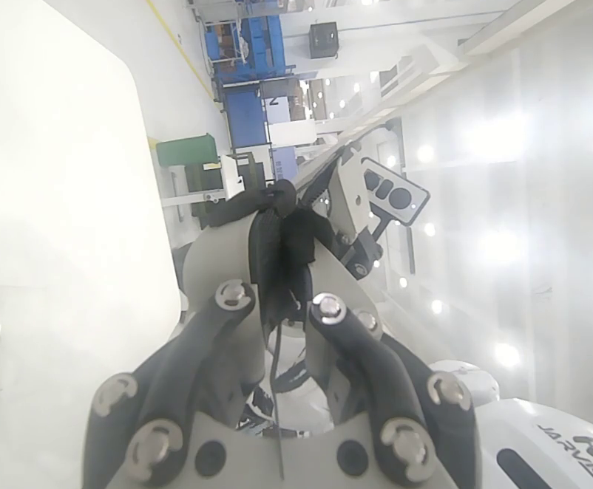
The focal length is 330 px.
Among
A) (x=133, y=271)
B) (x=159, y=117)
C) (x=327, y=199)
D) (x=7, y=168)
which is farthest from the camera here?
(x=159, y=117)

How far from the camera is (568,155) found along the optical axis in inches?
155.40

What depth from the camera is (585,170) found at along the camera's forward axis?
3.826 metres

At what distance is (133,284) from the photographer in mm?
590

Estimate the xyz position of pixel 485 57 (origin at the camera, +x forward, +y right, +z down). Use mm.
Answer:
(4718, 2760, -2757)

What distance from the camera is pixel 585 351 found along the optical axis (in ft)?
13.617

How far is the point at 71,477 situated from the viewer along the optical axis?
1.275 ft

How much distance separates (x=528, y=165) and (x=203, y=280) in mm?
5374

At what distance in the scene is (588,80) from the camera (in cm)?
367.2

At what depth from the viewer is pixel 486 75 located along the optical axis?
186.05 inches

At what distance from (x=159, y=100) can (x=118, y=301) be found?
284.7 cm

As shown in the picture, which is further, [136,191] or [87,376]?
[136,191]

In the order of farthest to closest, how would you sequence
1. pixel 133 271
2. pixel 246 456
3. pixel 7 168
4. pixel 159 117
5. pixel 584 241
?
1. pixel 584 241
2. pixel 159 117
3. pixel 133 271
4. pixel 7 168
5. pixel 246 456

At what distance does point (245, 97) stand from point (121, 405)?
20.769ft

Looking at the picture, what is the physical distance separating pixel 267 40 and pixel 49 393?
5726 millimetres

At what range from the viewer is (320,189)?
162 mm

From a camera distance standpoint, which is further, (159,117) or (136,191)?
(159,117)

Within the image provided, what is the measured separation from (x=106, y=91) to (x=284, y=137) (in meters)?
5.996

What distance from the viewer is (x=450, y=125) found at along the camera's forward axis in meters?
5.320

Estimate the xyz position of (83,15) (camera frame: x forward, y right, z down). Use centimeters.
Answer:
(175.0, -120.0, -129.5)

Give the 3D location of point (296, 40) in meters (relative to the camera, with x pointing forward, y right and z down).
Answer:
(5.035, -0.014, -3.272)

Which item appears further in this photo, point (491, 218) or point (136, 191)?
point (491, 218)

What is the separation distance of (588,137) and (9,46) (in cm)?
508.5
